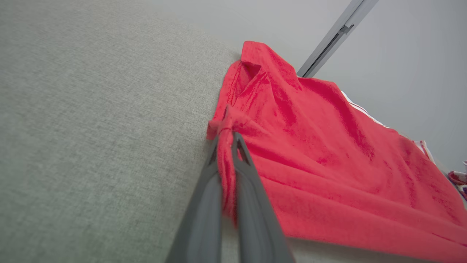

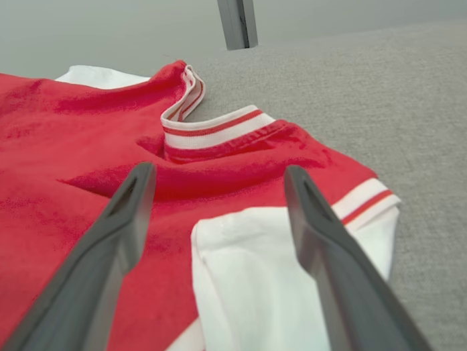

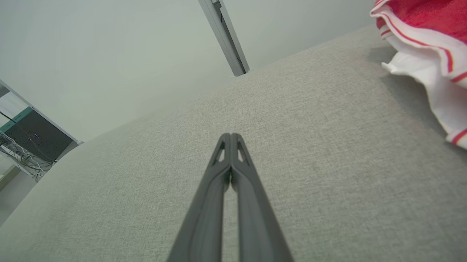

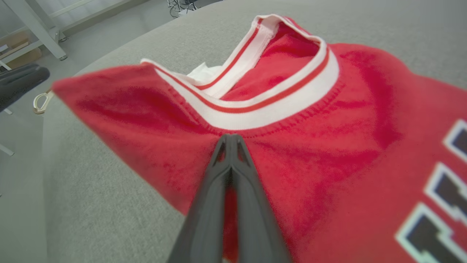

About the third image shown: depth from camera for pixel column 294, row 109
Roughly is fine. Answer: About 22 centimeters.
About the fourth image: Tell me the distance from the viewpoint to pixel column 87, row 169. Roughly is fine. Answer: About 15 centimeters.
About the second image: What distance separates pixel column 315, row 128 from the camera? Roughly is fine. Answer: About 21 centimeters.
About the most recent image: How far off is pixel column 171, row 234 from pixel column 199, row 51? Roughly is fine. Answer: About 21 centimeters.
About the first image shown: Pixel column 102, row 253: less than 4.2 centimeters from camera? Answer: No.
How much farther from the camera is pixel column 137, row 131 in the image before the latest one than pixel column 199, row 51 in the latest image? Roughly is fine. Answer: 16 centimeters.
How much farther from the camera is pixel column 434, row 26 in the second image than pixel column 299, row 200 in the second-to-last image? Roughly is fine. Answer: 17 centimeters.
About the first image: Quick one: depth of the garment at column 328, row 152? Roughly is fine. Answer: About 20 centimeters.
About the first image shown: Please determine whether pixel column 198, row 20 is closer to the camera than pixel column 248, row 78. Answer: No.
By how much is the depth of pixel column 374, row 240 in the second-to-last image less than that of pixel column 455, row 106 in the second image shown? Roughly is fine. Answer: 10 centimeters.
